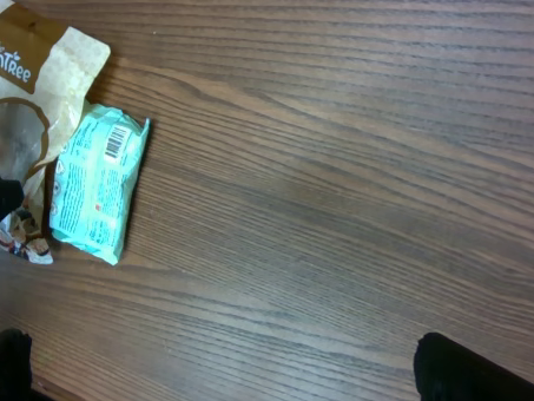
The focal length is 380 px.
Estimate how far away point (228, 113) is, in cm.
29.7
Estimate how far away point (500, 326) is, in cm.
26.4
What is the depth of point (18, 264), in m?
0.400
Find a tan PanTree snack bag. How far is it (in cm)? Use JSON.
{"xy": [27, 63], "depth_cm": 30.5}
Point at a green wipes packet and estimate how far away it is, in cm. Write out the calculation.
Location: (100, 155)
Edges: (80, 247), (110, 108)
Size in the image = sqrt((110 - 80)^2 + (247 - 108)^2) = 142 px
Actual size ≈ 12.4 cm
Depth = focal length * actual size / size in the image = 380 * 12.4 / 142 = 33.2 cm
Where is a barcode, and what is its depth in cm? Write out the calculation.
Location: (119, 135)
Edges: (109, 156), (123, 127)
Size in the image = sqrt((123 - 109)^2 + (156 - 127)^2) = 32 px
Actual size ≈ 2.5 cm
Depth = focal length * actual size / size in the image = 380 * 2.5 / 32 = 29.7 cm
